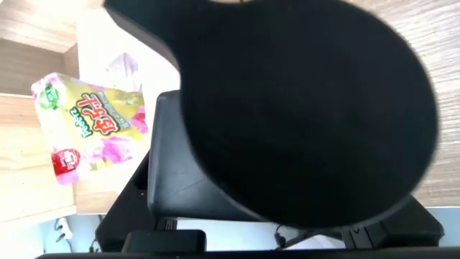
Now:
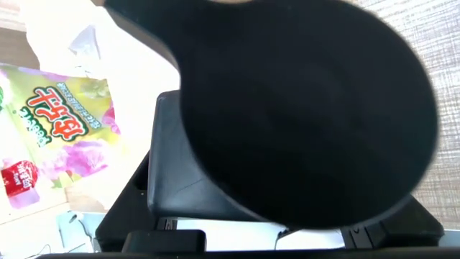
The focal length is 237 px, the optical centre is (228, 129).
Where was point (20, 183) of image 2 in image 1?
[65, 165]
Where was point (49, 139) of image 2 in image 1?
[90, 133]
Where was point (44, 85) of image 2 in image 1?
[89, 92]
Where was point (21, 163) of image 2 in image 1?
[67, 150]
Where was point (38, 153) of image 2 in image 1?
[81, 143]
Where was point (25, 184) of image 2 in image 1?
[69, 166]
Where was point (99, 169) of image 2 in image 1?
[126, 159]
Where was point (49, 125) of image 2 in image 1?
[91, 122]
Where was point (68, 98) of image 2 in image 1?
[105, 103]
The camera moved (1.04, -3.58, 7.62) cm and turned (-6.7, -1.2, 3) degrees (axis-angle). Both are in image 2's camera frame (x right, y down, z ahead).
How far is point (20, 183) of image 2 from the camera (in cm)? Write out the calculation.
Same point in image 1: (65, 165)
Lens distortion: small
With the camera's turn undone = (65, 165) rotated by (6.7, 1.2, -3) degrees = (76, 145)
Disparity in x = 76 - 20 = 56 px
Pixels from centre = 76 - 228 = -152 px
Depth = (focal length × move right - pixels from centre × move ahead) / disparity = (237 × 1.04 - (-152) × 7.62) / 56 = (246.48 - (-1158.24)) / 56 = 1404.72 / 56 = 25.1 cm
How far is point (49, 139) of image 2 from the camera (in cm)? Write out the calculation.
Same point in image 1: (90, 133)
Lens distortion: small
With the camera's turn undone = (90, 133) rotated by (6.7, 1.2, -3) degrees = (96, 112)
Disparity in x = 96 - 49 = 47 px
Pixels from centre = 96 - 228 = -132 px
Depth = (focal length × move right - pixels from centre × move ahead) / disparity = (237 × 1.04 - (-132) × 7.62) / 47 = (246.48 - (-1005.84)) / 47 = 1252.32 / 47 = 26.6 cm
